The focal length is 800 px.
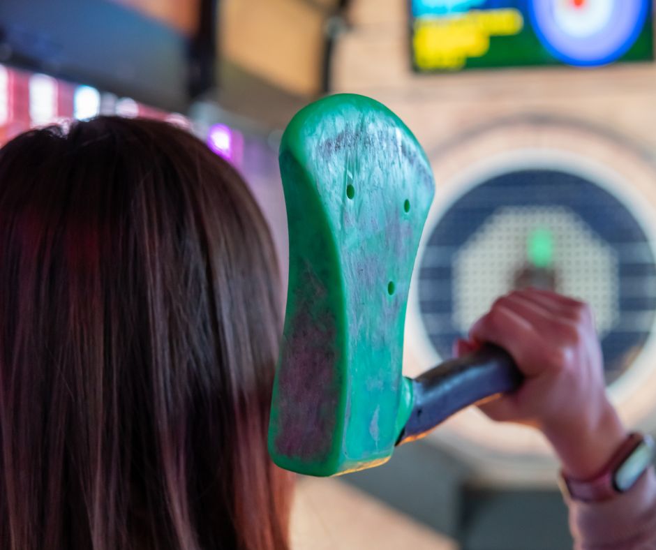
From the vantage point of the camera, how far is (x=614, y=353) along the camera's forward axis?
1.84 metres

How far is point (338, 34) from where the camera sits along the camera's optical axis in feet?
6.53

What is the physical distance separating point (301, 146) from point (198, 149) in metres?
0.15

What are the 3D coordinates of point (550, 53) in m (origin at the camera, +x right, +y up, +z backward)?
(0.51, 0.51, -1.82)

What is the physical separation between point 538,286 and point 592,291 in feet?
0.43

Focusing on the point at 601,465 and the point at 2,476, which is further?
the point at 601,465

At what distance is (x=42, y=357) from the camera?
355mm

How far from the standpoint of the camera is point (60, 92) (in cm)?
109

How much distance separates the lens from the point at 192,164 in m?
0.38

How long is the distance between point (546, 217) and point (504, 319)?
4.77ft

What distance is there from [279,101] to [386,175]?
56.7 inches

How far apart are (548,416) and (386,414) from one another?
0.73 feet

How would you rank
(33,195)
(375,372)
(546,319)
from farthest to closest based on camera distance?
(546,319) > (33,195) > (375,372)

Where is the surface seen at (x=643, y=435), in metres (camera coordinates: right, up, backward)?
(0.21, -0.11, -0.53)

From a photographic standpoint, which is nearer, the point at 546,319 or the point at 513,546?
the point at 546,319

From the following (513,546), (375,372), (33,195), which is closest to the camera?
(375,372)

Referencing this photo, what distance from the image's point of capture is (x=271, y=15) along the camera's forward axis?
1.62m

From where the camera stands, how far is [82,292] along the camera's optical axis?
1.14ft

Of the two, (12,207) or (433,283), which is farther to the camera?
(433,283)

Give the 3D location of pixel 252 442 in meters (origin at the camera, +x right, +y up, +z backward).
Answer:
(-0.04, -0.08, -0.38)

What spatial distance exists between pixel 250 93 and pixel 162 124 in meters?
1.18

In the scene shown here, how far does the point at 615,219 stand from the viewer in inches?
72.6

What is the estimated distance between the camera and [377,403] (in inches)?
12.0
